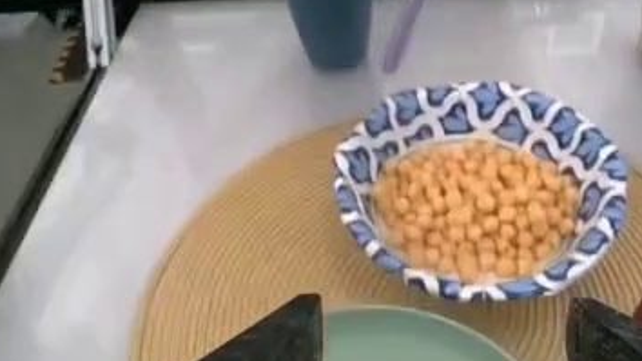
> How far in front of the end effector tip, along its axis, is the bowl at (x=501, y=111)? (Unit: centimeters) Leave out the unit.
32.2
> In which direction and by how much should the end effector translate sideways to align with the bowl at (x=501, y=111)? (Unit: centimeters) Leave out the unit. Positive means left.
-6.4
